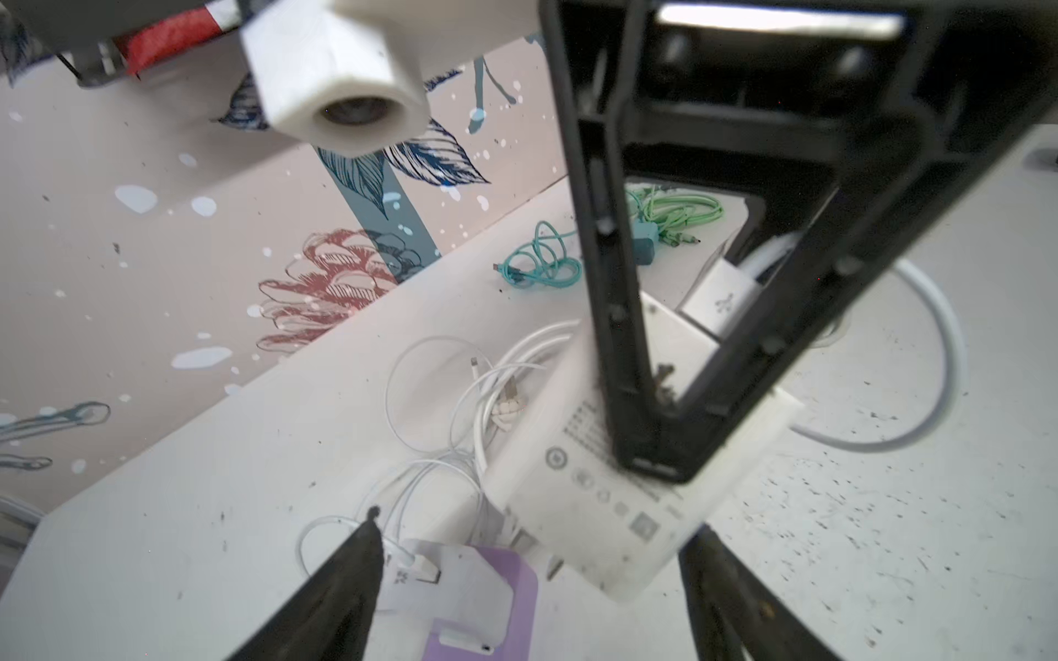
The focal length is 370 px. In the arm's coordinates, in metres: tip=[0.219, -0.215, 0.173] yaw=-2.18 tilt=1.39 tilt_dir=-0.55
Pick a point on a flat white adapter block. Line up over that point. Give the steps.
Flat white adapter block: at (606, 503)
Going straight down, the gripper lands at: (523, 537)
Gap right in the image: about 0.023 m
Gap up in the image: about -0.001 m
Image right, in the arm's axes = (cos(yaw), sin(yaw)) = (cos(-2.18), sin(-2.18)) = (-0.572, -0.820)
Image up, in the arm's axes = (-sin(yaw), cos(yaw)) = (0.820, -0.572)
Move = gap right * image right + gap up * image up = 0.023 * (-0.572, -0.820) + (-0.001) * (0.820, -0.572) = (-0.014, -0.018) m
Goal = tip + move = (0.219, -0.215) + (-0.014, -0.018) = (0.205, -0.233) m
Distance to move = sqrt((-0.014)^2 + (-0.018)^2) = 0.023 m
Lined up before the move (within 0.02 m)? 0.023 >= 0.02, so no
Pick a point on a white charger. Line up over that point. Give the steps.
White charger: at (452, 577)
Going straight down, the gripper lands at: (523, 537)
Gap right in the image: about -0.062 m
Gap up in the image: about 0.028 m, after correcting for the viewing angle (in raw pixels, the point is below the landing spot)
Image right, in the arm's axes = (cos(yaw), sin(yaw)) = (cos(-2.18), sin(-2.18)) = (-0.572, -0.820)
Image up, in the arm's axes = (-sin(yaw), cos(yaw)) = (0.820, -0.572)
Move = gap right * image right + gap up * image up = -0.062 * (-0.572, -0.820) + 0.028 * (0.820, -0.572) = (0.058, 0.035) m
Goal = tip + move = (0.219, -0.215) + (0.058, 0.035) = (0.277, -0.180) m
Distance to move = sqrt(0.058^2 + 0.035^2) = 0.068 m
Lined up before the move (within 0.02 m)? 0.068 >= 0.02, so no
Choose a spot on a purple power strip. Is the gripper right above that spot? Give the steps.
Purple power strip: at (516, 601)
Going straight down, the gripper lands at: (523, 537)
Gap right in the image: about -0.048 m
Gap up in the image: about 0.032 m, after correcting for the viewing angle (in raw pixels, the point is below the landing spot)
Image right, in the arm's axes = (cos(yaw), sin(yaw)) = (cos(-2.18), sin(-2.18)) = (-0.572, -0.820)
Image up, in the arm's axes = (-sin(yaw), cos(yaw)) = (0.820, -0.572)
Move = gap right * image right + gap up * image up = -0.048 * (-0.572, -0.820) + 0.032 * (0.820, -0.572) = (0.054, 0.021) m
Goal = tip + move = (0.219, -0.215) + (0.054, 0.021) = (0.273, -0.194) m
Distance to move = sqrt(0.054^2 + 0.021^2) = 0.058 m
Lined up (within 0.02 m)? 0.058 >= 0.02, so no
